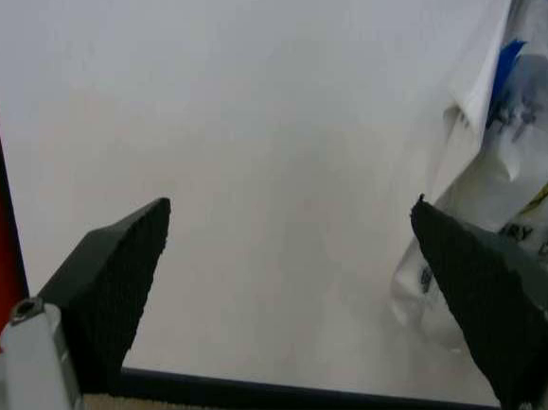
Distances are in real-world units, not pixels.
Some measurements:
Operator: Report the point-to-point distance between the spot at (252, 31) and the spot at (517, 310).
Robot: roughly 424 millimetres
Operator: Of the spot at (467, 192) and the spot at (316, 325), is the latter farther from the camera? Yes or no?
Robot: yes
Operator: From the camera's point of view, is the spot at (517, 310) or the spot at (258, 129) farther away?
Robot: the spot at (258, 129)
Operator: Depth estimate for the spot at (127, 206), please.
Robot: roughly 503 millimetres
